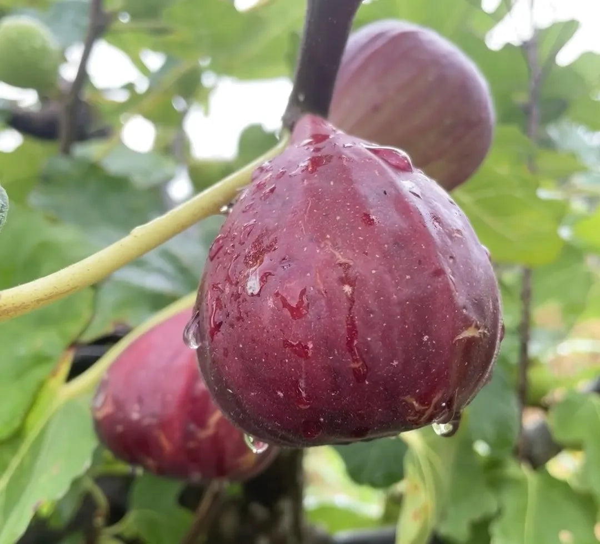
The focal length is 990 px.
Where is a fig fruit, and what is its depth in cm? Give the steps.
Position in the image: (344, 297)
Edges: (339, 441), (351, 136)
Size in pixels = √((351 - 339)² + (441 - 136)²) = 305 px
True size ≈ 5.4 cm
Distance from the camera = focal length · true size / size in pixels = 990 · 5.4 / 305 = 17.5 cm
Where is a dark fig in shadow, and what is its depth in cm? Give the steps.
Position in the image: (168, 408)
Edges: (119, 343), (227, 478)
Size in pixels = √((227 - 119)² + (478 - 343)²) = 173 px
True size ≈ 4.2 cm
Distance from the camera = focal length · true size / size in pixels = 990 · 4.2 / 173 = 24.0 cm
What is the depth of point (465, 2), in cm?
32.3
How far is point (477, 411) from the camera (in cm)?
30.1
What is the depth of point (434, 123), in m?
0.231
